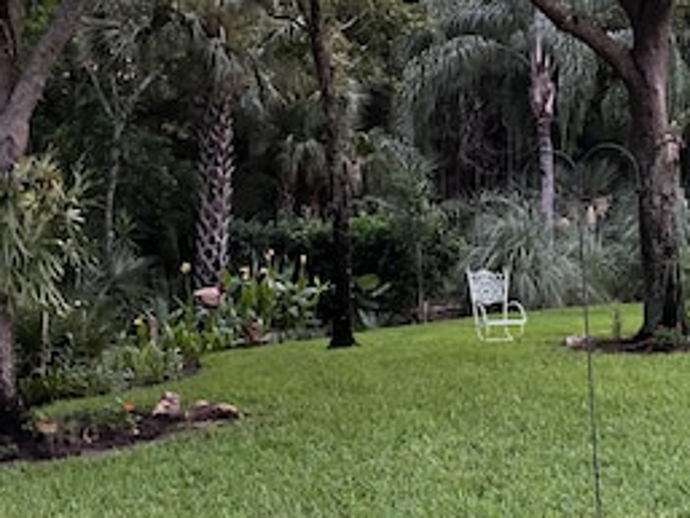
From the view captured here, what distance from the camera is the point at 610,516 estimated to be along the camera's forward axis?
14.7 ft

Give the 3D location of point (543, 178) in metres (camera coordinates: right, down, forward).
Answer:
(3.39, -1.37, 19.79)

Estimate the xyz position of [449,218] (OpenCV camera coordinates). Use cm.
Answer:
(162, -62, 1804)

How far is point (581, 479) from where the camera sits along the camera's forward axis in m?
5.22

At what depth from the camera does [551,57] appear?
1988 cm

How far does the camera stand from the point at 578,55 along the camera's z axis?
64.4 ft

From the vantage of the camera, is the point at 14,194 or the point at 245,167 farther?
the point at 245,167

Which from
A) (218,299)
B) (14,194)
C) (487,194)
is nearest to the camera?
(14,194)

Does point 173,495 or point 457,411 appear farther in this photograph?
point 457,411

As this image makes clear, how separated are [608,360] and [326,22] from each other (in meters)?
5.78

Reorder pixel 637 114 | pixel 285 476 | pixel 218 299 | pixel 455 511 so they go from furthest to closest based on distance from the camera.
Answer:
pixel 218 299, pixel 637 114, pixel 285 476, pixel 455 511

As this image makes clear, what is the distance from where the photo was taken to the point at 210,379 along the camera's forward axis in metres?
10.2

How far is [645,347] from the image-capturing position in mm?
10123

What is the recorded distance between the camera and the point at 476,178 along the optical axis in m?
22.4

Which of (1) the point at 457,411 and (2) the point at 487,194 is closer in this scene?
(1) the point at 457,411

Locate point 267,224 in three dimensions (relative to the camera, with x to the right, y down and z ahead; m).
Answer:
(-1.21, -0.55, 19.42)

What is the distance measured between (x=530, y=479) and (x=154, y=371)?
6.18 metres

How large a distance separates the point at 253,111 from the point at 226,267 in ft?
8.91

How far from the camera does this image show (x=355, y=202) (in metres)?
18.7

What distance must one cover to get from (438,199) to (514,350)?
35.1 ft

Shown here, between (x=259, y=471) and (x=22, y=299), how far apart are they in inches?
84.4

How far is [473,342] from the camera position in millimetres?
11652

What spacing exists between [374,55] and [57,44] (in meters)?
13.2
